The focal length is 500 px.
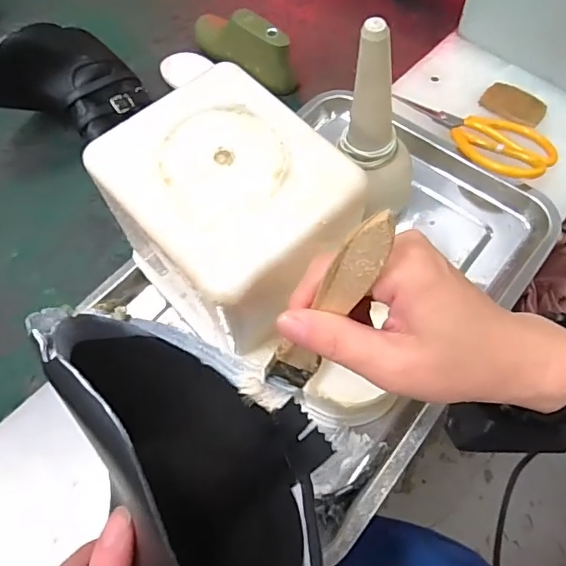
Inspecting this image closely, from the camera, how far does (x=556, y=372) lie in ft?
0.69

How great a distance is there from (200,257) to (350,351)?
0.404 feet

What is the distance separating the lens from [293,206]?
0.31 m

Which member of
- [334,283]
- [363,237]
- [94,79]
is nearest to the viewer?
[363,237]

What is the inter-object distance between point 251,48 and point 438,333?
1.685ft

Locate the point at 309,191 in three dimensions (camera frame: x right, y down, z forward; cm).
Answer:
(1.7, -5.8, 30.9)

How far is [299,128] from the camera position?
12.91 inches

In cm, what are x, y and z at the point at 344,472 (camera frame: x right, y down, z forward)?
(4.8, 14.4, 39.5)

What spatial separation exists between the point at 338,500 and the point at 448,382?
0.22 meters

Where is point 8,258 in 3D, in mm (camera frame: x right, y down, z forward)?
(-293, -28, 559)

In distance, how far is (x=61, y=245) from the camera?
56.7cm

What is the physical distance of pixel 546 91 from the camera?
54.7 cm

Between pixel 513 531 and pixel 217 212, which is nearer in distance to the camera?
pixel 217 212

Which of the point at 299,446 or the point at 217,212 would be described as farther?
the point at 217,212

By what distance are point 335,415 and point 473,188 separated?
0.27m

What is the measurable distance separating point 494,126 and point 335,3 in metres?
0.36

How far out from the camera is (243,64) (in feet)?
2.07

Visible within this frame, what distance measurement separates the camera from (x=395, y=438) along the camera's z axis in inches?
15.45

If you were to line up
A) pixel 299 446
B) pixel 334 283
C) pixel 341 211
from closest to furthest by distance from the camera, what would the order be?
pixel 334 283 < pixel 299 446 < pixel 341 211

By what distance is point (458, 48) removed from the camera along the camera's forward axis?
591mm

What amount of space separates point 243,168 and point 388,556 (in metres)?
0.33

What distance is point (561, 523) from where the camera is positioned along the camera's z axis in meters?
1.07

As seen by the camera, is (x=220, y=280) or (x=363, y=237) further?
(x=220, y=280)
